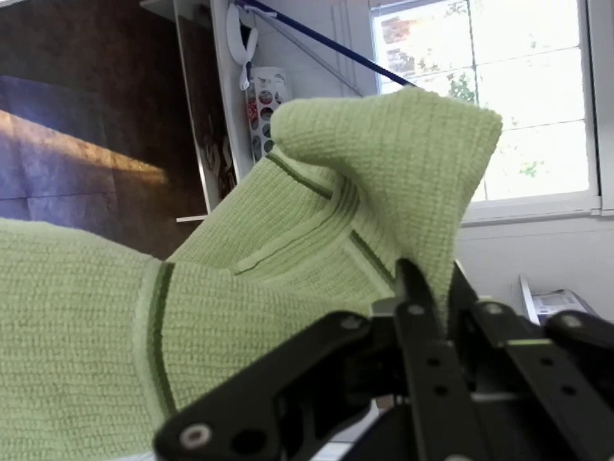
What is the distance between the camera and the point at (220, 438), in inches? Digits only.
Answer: 3.3
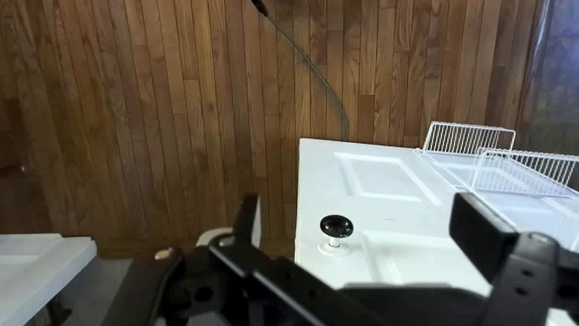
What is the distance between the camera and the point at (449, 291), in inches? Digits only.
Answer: 3.8
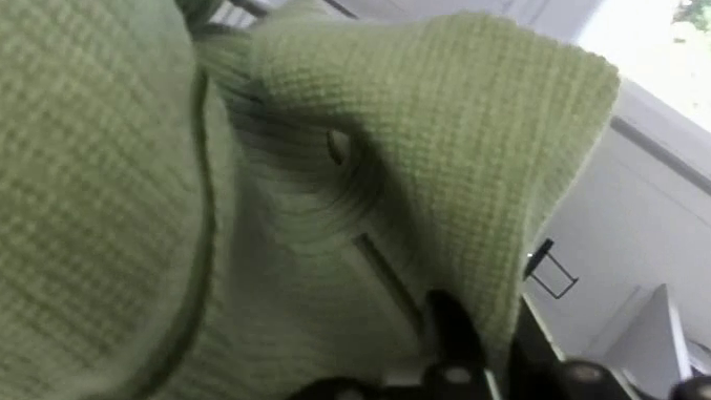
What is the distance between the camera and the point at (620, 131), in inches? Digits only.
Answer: 58.8
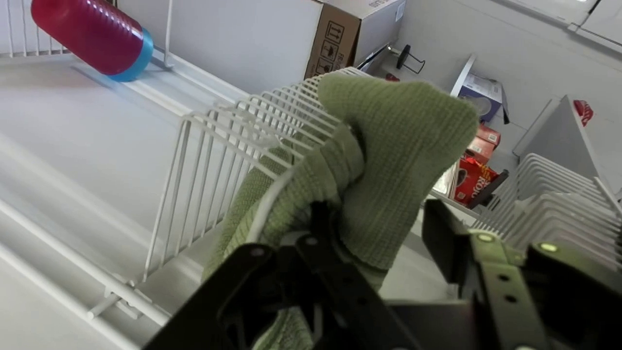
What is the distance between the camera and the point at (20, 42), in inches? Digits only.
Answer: 15.8
